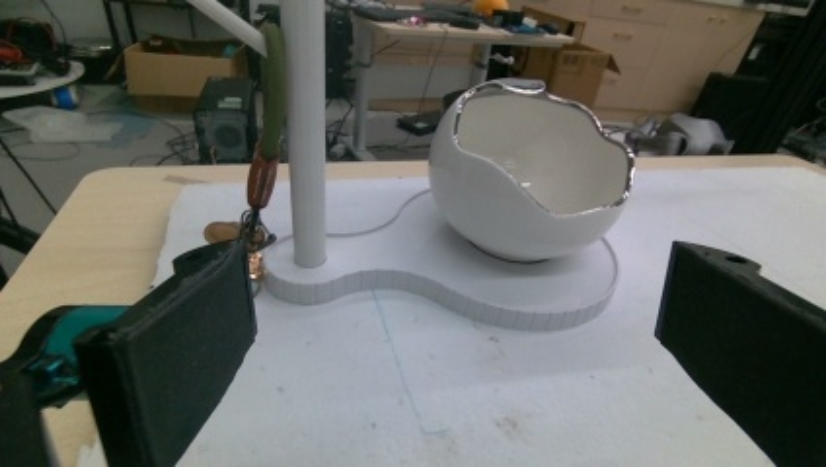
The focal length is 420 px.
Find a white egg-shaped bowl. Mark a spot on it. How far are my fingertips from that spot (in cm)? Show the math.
Where the fingertips would meet: at (449, 261), depth ≈ 11.4 cm
White egg-shaped bowl: at (532, 172), depth ≈ 33.3 cm
Ahead = object depth - fingertip depth = 33.3 - 11.4 = 21.9 cm
Right of the fingertips ≈ 8.5 cm
Down from the fingertips ≈ -5.6 cm
Distance = sqrt(ahead^2 + right^2 + down^2) = sqrt(21.9^2 + 8.5^2 + (-5.6)^2) = 24.1 cm
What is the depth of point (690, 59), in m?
2.775
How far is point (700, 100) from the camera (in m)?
2.747
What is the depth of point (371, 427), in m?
0.195
